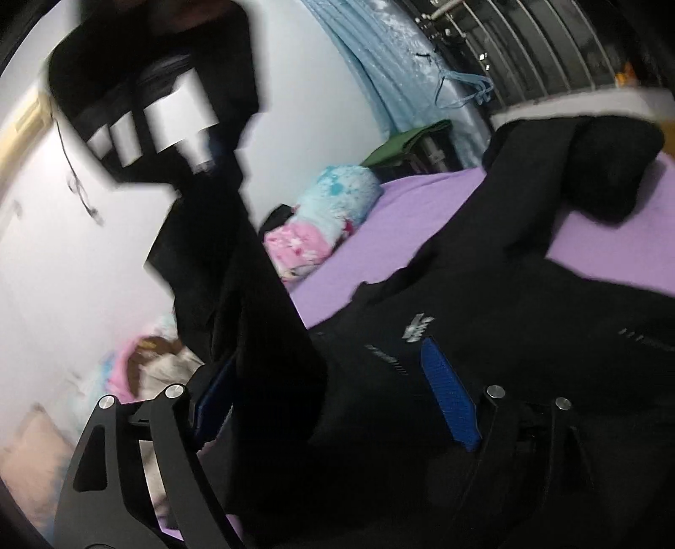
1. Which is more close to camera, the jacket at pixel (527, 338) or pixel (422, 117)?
Closer: the jacket at pixel (527, 338)
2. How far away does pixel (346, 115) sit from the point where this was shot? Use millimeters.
Its depth is about 1286 mm.
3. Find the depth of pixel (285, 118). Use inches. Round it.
That's 47 in.
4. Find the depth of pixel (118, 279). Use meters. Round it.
The camera is 1.02 m from pixel (118, 279).
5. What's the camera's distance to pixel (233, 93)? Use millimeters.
Roughly 116 mm.
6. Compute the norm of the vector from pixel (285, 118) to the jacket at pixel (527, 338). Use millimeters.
I get 1400 mm.
